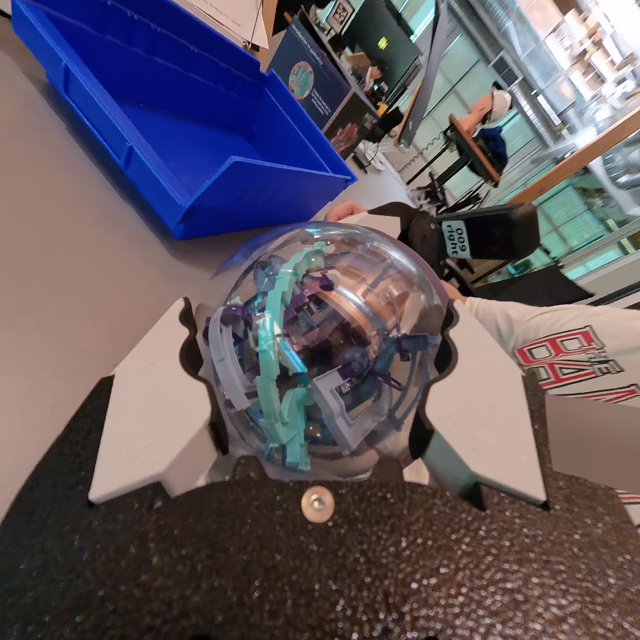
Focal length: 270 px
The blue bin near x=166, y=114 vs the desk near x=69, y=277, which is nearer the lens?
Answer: The desk.
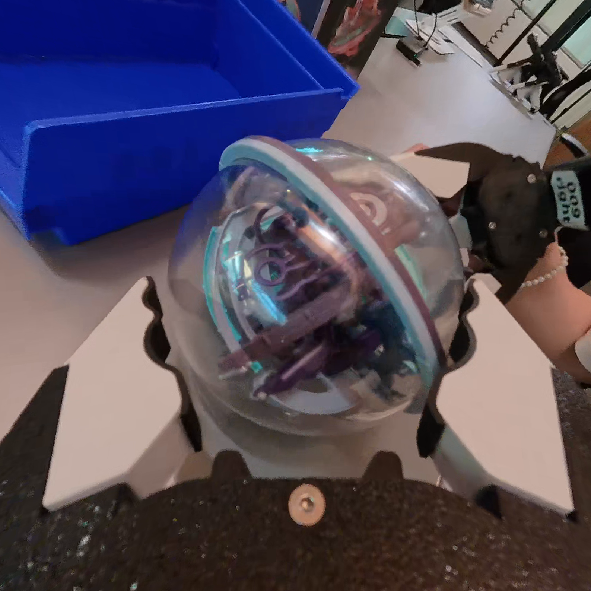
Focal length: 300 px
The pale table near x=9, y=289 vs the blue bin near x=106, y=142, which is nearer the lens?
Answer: The blue bin.
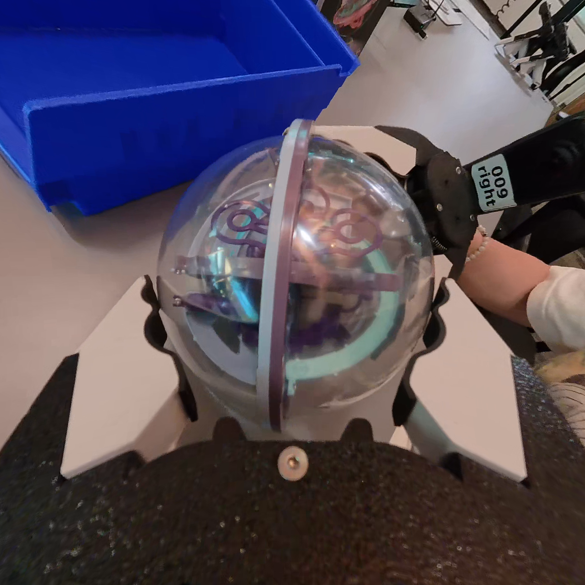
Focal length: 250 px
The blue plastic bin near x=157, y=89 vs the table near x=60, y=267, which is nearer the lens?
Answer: The blue plastic bin.
